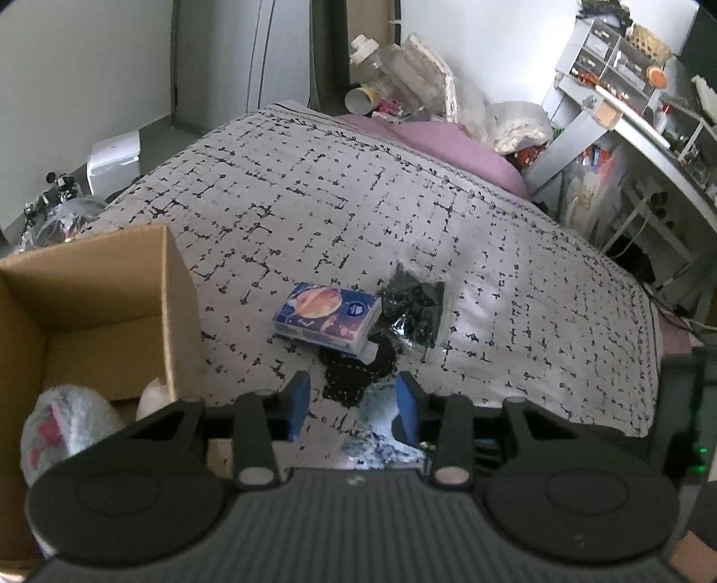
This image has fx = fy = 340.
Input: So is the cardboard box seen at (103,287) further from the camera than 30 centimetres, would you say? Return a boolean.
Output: False
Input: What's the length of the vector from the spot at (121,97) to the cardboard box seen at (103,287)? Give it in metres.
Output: About 1.276 metres
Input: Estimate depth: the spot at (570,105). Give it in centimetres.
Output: About 64.1 centimetres
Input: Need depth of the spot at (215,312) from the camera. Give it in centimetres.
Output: About 26.4 centimetres
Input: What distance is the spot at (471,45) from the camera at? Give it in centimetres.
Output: About 67.6 centimetres
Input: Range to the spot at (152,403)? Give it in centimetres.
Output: About 16.4 centimetres
